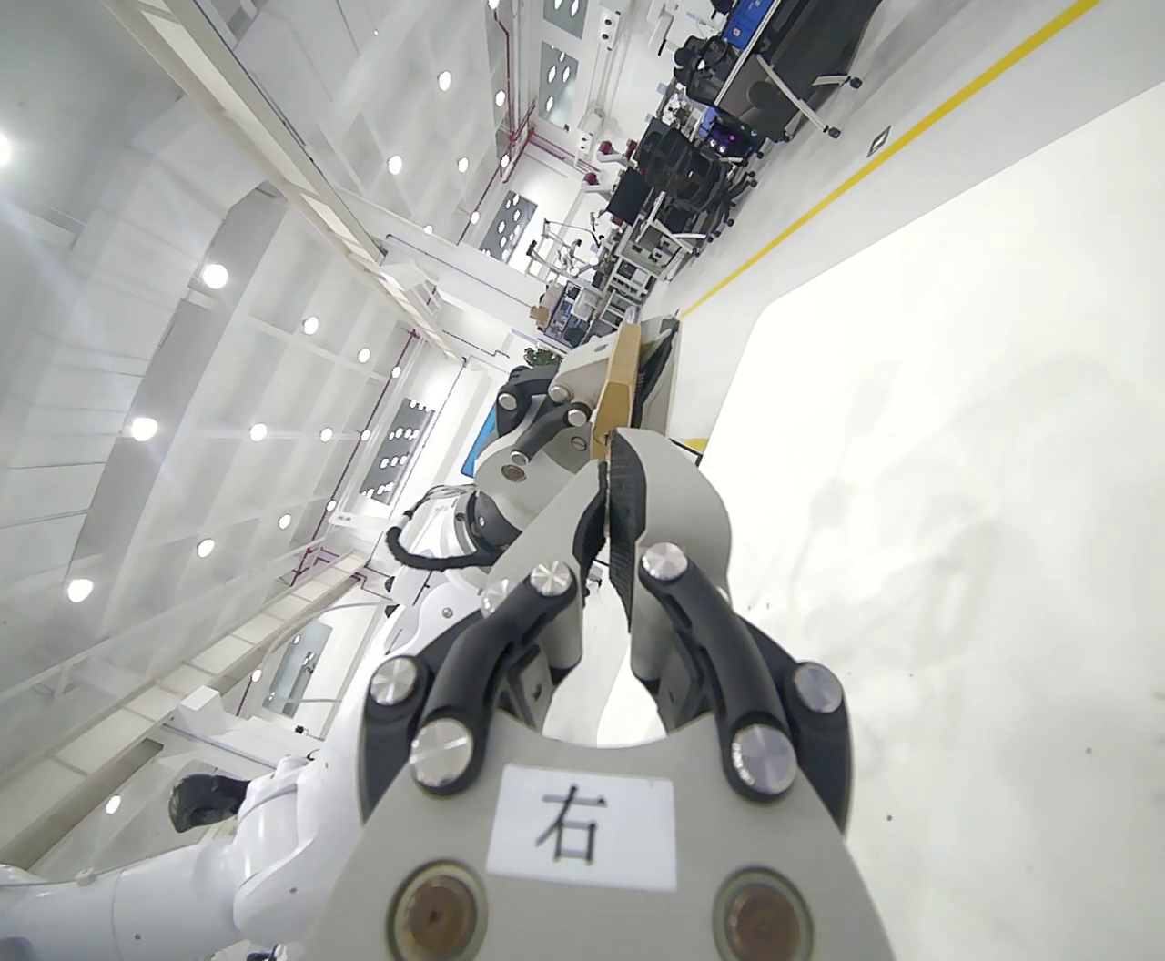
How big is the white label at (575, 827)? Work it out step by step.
Actual span ≈ 2.2 cm
Endpoints: (494, 819), (674, 837)
Span in pixels = √((674 − 494)² + (837 − 819)²) = 181 px
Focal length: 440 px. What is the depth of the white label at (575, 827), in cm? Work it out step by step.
Distance = focal length × actual span ÷ span in pixels = 440 × 2.2 ÷ 181 = 5.3 cm
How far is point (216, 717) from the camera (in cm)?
354.2
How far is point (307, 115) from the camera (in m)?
2.966
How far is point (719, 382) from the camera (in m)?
2.524
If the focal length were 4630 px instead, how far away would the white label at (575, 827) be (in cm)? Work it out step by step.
Distance = focal length × actual span ÷ span in pixels = 4630 × 2.2 ÷ 181 = 56.3 cm
